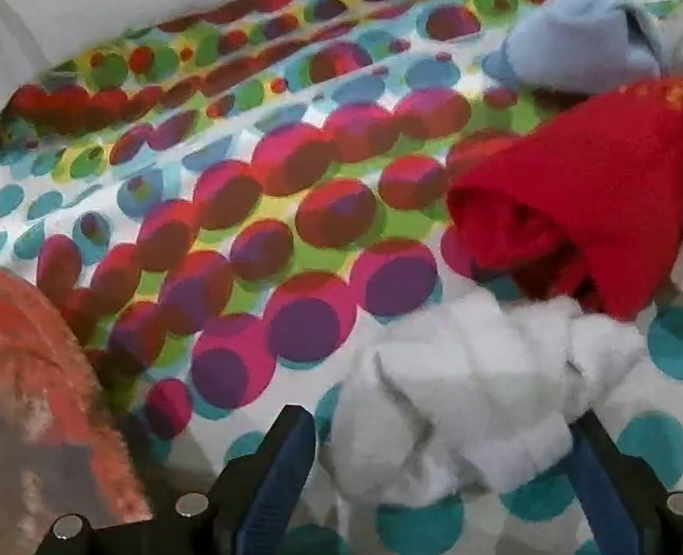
So how far away from us is the pale blue sock at <578, 41> in this picture? Measure in centimeters.

12.5

Which of the two, the spot at pixel <605, 207> or the spot at pixel <397, 91>, is further from the camera?

spot at pixel <397, 91>

how much further back is the spot at pixel <339, 217> compared to the spot at pixel <624, 367>
Measure in centimeters.

7.7

Which lies at a shorter distance from the camera: the red sock at <578, 189> or the spot at pixel <105, 296>?

red sock at <578, 189>

